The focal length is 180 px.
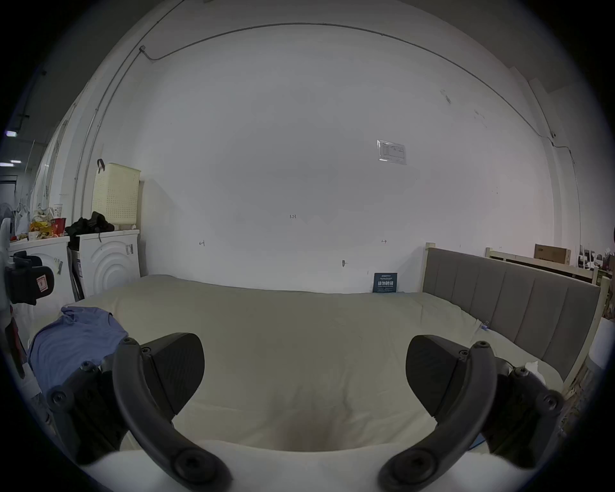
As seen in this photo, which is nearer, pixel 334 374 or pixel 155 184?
pixel 334 374

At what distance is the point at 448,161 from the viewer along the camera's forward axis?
1086mm

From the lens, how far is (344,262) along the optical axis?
3.804 feet

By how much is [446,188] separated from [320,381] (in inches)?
59.53

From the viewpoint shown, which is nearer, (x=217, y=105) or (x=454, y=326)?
(x=454, y=326)

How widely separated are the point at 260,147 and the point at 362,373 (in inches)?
51.54

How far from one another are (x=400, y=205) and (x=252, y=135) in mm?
1132

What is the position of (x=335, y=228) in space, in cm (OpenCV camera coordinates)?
(17.5, -11.4, 114.0)

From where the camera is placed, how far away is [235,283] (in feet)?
3.84

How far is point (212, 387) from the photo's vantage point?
0.32 metres

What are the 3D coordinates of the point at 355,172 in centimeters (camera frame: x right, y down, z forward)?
(31.6, -48.7, 110.7)

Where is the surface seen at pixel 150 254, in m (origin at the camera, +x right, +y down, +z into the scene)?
(-1.319, 0.064, 1.154)

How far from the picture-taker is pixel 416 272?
1164mm

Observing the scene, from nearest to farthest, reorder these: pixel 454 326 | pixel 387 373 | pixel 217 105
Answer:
1. pixel 387 373
2. pixel 454 326
3. pixel 217 105

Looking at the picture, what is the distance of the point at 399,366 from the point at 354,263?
78.4 centimetres

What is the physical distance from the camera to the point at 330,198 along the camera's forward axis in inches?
44.20

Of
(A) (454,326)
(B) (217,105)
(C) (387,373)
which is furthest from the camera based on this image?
(B) (217,105)

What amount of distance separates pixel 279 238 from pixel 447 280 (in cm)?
105.4

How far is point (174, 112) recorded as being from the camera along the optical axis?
1.03 metres

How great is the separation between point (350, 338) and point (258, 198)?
959 millimetres

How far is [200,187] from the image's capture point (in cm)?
111.0

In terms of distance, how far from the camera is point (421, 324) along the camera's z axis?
2.088 feet

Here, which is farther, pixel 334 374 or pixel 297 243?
pixel 297 243
